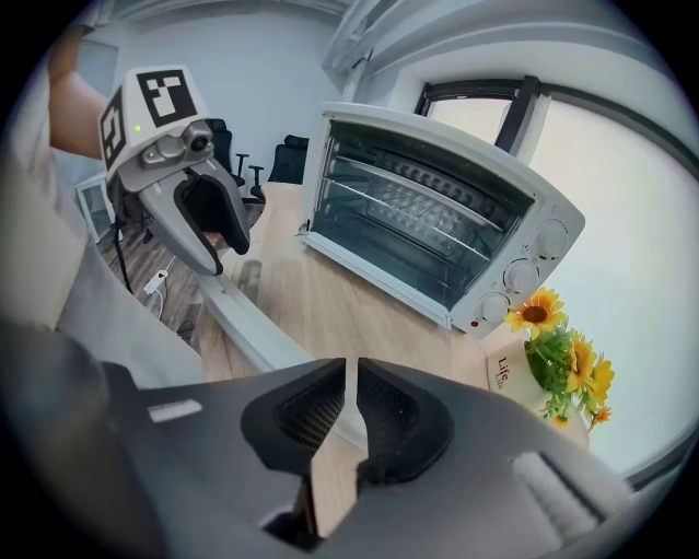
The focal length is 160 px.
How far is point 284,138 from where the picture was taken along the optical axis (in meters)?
1.575

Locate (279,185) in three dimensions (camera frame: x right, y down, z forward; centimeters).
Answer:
(-33.0, -44.0, 67.8)

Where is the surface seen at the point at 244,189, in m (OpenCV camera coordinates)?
(-1.413, -1.198, 1.833)

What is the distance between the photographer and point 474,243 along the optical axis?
0.303m

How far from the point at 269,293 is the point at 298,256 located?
0.109 meters

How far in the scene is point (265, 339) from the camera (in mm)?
135

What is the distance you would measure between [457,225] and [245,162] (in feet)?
7.961

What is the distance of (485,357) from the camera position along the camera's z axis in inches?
9.57

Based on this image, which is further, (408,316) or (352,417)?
(408,316)

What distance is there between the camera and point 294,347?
0.465ft

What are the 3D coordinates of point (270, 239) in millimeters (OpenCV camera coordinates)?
(-176, -90, 342)

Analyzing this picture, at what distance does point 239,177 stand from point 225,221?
2.193 metres

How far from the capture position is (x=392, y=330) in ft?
0.799

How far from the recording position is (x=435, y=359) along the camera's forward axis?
0.725 ft

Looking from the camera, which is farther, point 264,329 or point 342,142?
point 342,142

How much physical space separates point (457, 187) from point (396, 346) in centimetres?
40.9

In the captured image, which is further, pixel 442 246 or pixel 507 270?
pixel 442 246

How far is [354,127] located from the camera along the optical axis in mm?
207

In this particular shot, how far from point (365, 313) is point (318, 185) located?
246mm

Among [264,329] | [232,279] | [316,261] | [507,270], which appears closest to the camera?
[264,329]

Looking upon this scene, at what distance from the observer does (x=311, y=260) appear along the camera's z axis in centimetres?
31.8

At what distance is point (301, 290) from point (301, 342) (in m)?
0.090

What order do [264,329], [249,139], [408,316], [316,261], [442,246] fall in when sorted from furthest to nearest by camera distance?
[249,139], [442,246], [316,261], [408,316], [264,329]
